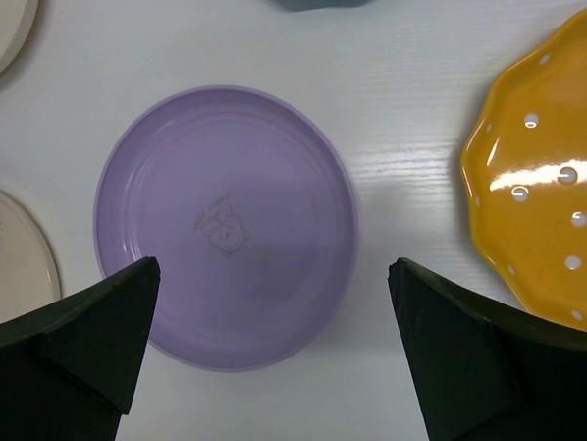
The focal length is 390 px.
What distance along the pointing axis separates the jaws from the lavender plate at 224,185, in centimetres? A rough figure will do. about 12 centimeters
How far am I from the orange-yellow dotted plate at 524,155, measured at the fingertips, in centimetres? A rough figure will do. about 18 centimeters
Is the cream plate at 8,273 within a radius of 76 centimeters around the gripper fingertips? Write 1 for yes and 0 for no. 1
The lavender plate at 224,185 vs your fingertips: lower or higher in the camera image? higher
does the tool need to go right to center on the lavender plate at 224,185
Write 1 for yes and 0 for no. 0
